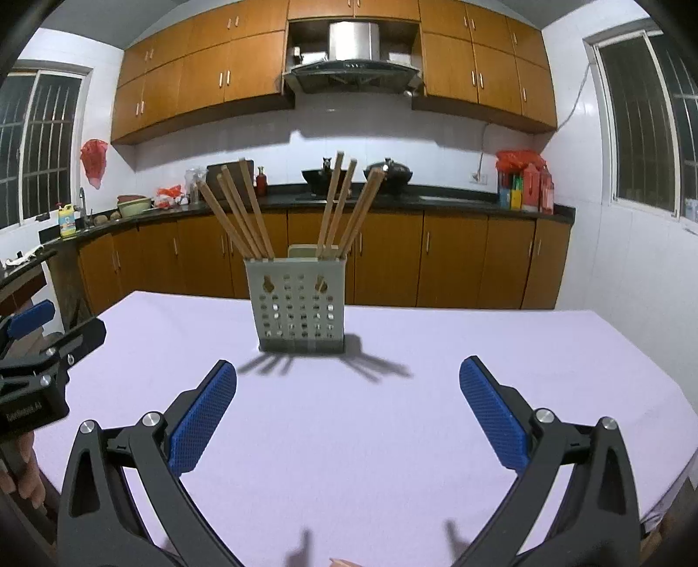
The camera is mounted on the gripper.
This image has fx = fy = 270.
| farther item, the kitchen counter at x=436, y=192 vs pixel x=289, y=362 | kitchen counter at x=436, y=192 |
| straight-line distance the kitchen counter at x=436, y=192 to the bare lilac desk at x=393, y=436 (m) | 1.992 |
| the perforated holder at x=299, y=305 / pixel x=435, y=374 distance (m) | 0.208 |
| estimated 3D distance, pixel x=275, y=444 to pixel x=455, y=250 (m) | 1.513 |
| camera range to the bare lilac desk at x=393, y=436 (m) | 0.246 |
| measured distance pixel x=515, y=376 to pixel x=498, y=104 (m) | 1.890 |
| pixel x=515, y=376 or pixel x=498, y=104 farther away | pixel x=498, y=104 |
